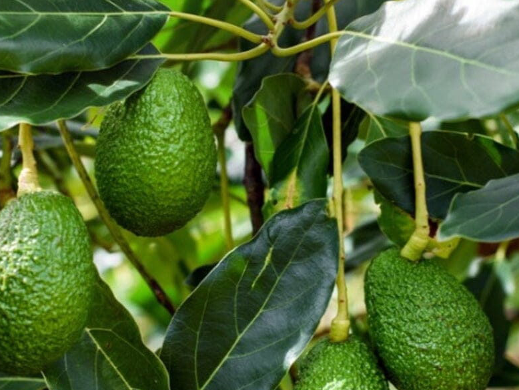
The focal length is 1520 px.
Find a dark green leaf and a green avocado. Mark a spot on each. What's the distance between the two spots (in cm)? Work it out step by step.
Dark green leaf: at (20, 23), depth ≈ 78.8 cm
Green avocado: at (28, 284), depth ≈ 77.8 cm
Gap in the image plane ≈ 13.5 cm
Depth gap = 78.8 - 77.8 = 1.0 cm
Total distance = √(gap in the image plane² + depth gap²) = √(13.5² + 1.0²) = 13.5 cm
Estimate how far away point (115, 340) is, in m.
0.89
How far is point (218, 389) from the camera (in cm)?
90.8
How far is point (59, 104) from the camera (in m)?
0.81
